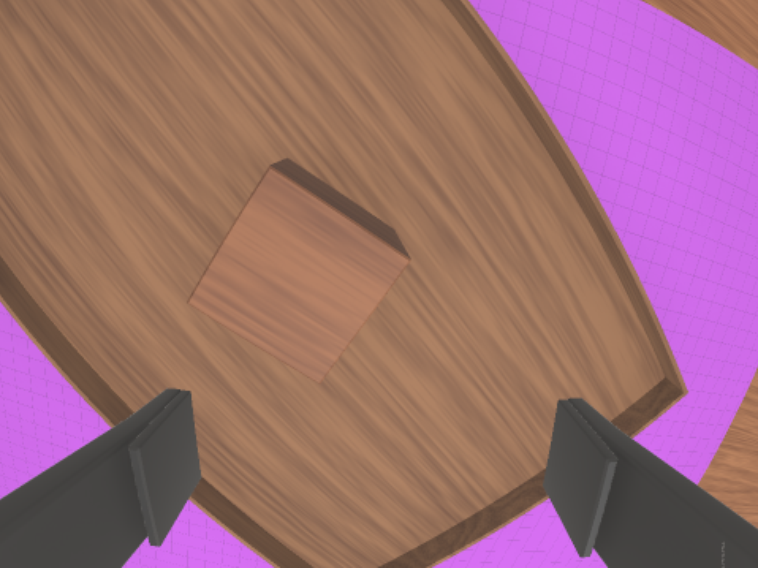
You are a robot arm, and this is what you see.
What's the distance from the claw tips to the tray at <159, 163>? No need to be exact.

Approximately 12 centimetres.

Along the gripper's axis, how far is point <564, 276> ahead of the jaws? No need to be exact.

Approximately 8 centimetres.

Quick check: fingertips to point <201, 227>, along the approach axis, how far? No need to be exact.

Approximately 6 centimetres.

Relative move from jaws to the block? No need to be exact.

Left: 2 centimetres, up: 4 centimetres, forward: 3 centimetres.

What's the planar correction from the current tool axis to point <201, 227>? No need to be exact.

Left: 6 centimetres, up: 4 centimetres.

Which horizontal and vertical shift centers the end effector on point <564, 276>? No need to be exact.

Right: 7 centimetres, up: 3 centimetres.

